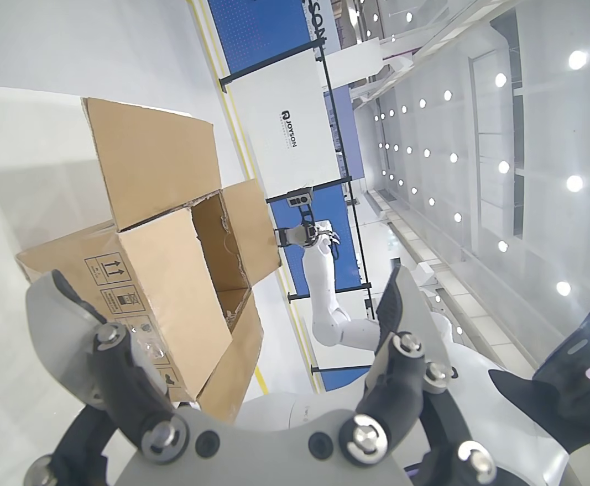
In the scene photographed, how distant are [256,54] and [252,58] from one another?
5.5 centimetres

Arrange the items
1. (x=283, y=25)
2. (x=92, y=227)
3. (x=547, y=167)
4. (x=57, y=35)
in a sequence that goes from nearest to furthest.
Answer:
1. (x=92, y=227)
2. (x=57, y=35)
3. (x=283, y=25)
4. (x=547, y=167)

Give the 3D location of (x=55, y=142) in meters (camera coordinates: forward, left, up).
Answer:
(0.345, 0.349, 0.149)

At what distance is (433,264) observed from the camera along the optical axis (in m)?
6.311

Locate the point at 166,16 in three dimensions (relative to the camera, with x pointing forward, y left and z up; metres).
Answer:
(2.080, 1.051, 1.890)

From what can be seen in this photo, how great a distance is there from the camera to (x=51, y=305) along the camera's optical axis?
69 millimetres

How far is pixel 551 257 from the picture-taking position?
3.934 m

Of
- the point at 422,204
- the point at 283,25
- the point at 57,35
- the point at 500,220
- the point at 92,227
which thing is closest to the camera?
the point at 92,227

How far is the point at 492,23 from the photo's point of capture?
4.161m

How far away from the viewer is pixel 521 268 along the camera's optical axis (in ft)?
14.673

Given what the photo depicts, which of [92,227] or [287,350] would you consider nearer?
[92,227]

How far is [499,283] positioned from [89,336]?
6095mm

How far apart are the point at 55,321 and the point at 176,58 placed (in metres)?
2.736

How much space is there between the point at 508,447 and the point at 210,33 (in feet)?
12.327

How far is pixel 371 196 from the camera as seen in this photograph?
730.4cm

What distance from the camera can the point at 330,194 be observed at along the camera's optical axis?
10.753 feet

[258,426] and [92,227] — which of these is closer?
[92,227]

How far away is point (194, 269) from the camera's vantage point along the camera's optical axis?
0.361 m

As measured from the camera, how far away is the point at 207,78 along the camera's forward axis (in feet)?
8.877

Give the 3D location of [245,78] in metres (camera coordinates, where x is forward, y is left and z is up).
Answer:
(2.933, 0.547, 1.827)

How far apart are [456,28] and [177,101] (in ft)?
15.120

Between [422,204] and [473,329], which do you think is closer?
[473,329]

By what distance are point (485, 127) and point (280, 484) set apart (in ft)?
19.975
